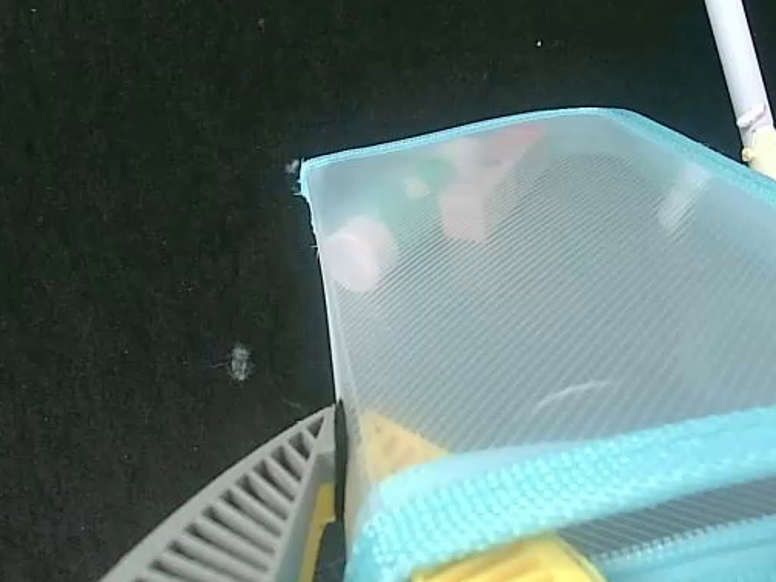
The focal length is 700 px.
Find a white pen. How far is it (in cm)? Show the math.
Location: (736, 57)
Edges: (726, 83), (761, 74)
Size in pixels = sqrt((761 - 726)^2 + (83 - 74)^2) = 36 px
True size ≈ 1.5 cm
Depth = focal length * true size / size in pixels = 700 * 1.5 / 36 = 29.2 cm
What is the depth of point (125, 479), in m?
0.288
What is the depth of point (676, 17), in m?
0.279
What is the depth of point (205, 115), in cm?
28.1
